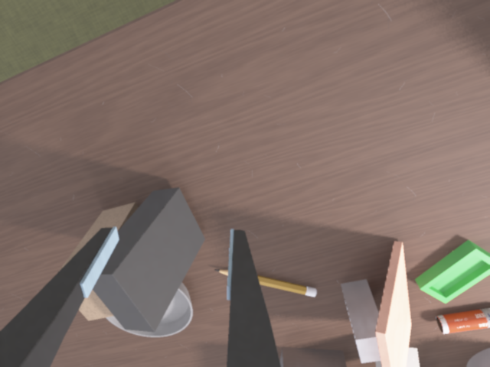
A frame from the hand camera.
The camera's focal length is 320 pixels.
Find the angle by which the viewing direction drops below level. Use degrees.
59
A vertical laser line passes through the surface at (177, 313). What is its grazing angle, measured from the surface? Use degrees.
89
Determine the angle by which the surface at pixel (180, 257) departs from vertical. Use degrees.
14
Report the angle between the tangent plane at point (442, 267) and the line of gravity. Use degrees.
1
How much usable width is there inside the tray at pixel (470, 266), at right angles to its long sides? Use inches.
1.2
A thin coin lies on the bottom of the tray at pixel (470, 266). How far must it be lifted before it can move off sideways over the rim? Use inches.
0.3
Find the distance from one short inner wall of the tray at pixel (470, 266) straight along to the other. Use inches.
2.4
